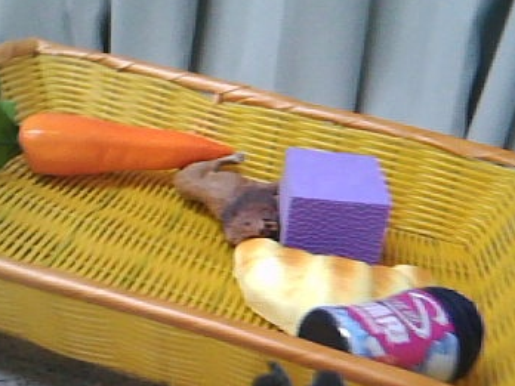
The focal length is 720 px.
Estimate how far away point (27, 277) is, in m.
0.28
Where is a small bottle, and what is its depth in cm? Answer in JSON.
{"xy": [425, 332], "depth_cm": 33.0}
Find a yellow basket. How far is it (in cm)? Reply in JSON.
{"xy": [43, 277], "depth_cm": 28.0}
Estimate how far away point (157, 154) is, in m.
0.48
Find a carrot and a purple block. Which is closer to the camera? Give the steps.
Carrot: pixel (62, 144), depth ≈ 46.2 cm
Purple block: pixel (333, 193), depth ≈ 41.5 cm
Comparison: 41.5 < 46.2
Closer: purple block
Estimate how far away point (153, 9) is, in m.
0.66
